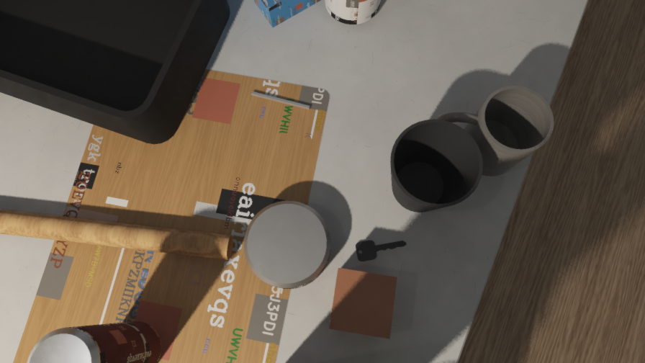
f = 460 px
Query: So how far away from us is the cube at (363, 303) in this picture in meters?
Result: approx. 0.415 m
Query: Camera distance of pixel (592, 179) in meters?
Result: approx. 1.147 m
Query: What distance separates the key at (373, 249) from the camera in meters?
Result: approx. 0.477 m
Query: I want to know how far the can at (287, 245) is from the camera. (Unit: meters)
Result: approx. 0.448 m
